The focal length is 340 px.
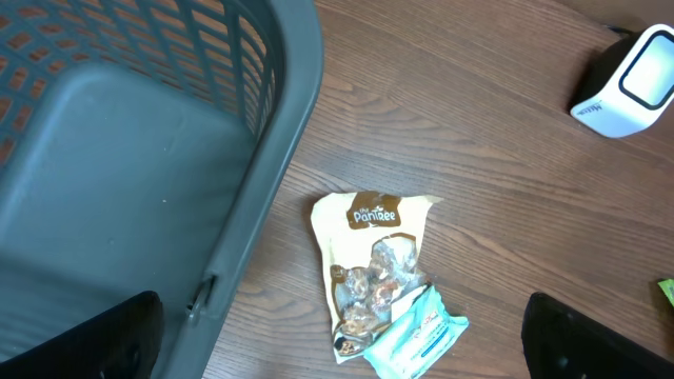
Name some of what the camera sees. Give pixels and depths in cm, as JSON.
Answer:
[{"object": "grey basket", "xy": [264, 158], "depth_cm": 15.3}, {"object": "beige snack pouch", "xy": [371, 264], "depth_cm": 40.7}, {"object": "teal packet", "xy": [416, 337], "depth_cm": 41.2}]

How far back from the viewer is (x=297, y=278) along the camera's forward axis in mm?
426

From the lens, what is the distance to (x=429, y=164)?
46.3cm

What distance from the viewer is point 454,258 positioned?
46.1 centimetres

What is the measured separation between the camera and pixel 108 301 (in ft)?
1.21

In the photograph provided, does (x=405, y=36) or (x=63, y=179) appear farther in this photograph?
(x=405, y=36)

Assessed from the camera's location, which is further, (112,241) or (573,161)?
(573,161)

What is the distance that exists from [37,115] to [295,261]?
1.053 feet

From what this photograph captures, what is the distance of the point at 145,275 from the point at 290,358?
7.71 inches

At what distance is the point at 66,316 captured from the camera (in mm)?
360

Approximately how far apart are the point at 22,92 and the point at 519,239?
60.6 cm

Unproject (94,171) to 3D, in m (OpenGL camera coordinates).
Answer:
(-0.271, 0.022, -0.375)

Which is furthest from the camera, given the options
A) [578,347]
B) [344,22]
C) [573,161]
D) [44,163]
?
[573,161]

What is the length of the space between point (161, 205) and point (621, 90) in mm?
588

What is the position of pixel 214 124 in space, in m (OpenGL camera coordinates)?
(-0.145, 0.077, -0.398)

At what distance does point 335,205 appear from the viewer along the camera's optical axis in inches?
14.93

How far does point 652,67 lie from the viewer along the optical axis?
1.424 feet

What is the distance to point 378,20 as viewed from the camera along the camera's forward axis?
0.46m
